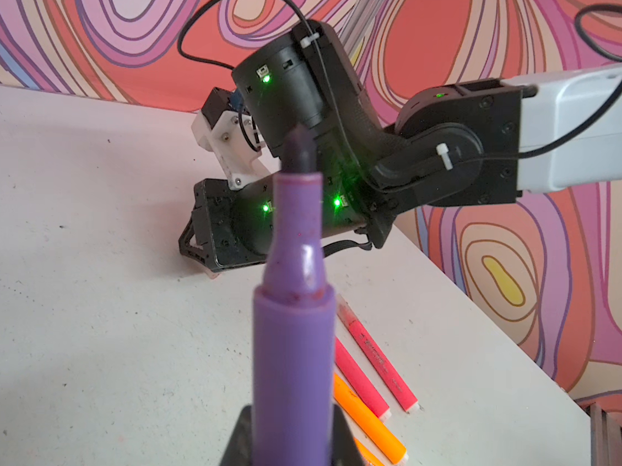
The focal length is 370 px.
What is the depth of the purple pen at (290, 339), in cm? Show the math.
Actual span ~ 1.3 cm
Opposite edges: (253, 339), (334, 340)
Span in pixels = sqrt((334 - 253)**2 + (340 - 339)**2) = 81 px
Depth = focal length * actual span / span in pixels = 370 * 1.3 / 81 = 5.9 cm
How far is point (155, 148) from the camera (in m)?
0.49
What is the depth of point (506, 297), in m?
0.65
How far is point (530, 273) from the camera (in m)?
0.63
